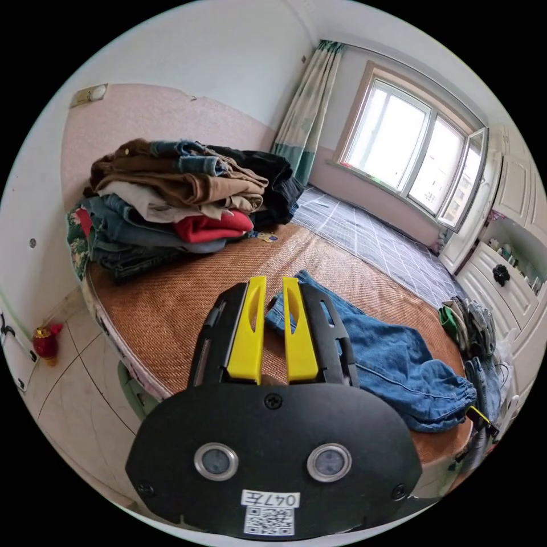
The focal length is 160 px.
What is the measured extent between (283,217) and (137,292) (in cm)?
101.1

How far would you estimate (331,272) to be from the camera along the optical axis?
39.03 inches

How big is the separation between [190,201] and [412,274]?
93.04 inches

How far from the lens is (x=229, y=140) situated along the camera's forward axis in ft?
7.16

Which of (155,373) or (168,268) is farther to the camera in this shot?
(168,268)

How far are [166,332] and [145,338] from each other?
0.243 ft

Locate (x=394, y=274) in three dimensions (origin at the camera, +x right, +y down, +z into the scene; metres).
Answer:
(1.228, -0.042, 1.389)

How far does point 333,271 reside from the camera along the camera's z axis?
3.325 ft

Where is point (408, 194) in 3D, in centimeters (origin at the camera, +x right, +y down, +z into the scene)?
(377.3, -238.2, 321.5)

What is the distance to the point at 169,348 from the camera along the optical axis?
403 millimetres

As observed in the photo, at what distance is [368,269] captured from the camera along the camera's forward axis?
121.8cm

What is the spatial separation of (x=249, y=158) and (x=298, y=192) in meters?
0.44

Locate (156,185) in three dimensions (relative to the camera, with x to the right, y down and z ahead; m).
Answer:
(-0.318, -0.251, 0.320)

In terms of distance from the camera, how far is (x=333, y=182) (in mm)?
3697

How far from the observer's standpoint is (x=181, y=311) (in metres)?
0.50

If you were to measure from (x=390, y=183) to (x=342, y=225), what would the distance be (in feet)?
11.39

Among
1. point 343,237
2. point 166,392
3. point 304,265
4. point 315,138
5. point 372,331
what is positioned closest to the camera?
point 166,392

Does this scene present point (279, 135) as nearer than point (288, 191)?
No

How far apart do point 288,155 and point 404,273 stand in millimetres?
3549

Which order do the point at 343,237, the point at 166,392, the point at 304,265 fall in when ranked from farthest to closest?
the point at 343,237
the point at 304,265
the point at 166,392

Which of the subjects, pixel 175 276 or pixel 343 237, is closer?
pixel 175 276

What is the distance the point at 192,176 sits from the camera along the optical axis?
0.31 metres

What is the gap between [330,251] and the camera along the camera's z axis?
1.22 meters
